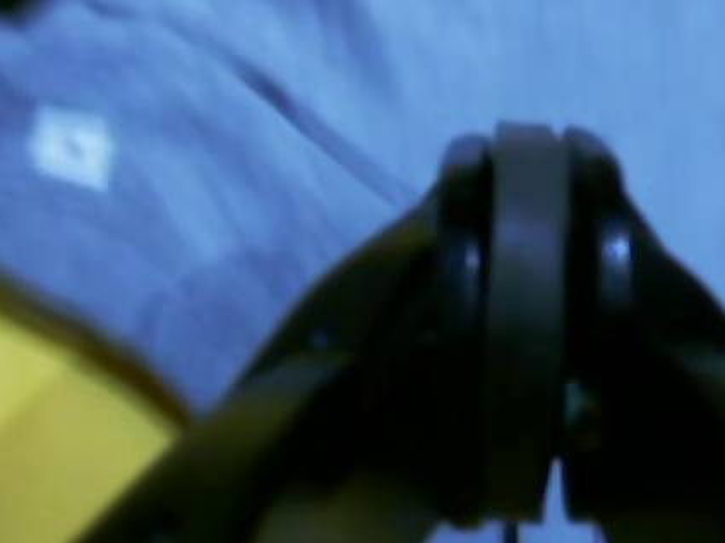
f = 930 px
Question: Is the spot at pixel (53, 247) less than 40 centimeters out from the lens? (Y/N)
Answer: Y.

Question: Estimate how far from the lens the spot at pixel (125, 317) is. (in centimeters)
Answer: 20.6 centimeters.

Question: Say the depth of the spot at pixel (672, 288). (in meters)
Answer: 0.088 meters.

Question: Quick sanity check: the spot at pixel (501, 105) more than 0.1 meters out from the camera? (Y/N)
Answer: Y.

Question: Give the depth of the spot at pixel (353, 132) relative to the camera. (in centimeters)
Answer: 23.4 centimeters.

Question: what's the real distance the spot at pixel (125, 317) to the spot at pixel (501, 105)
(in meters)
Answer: 0.113 meters.

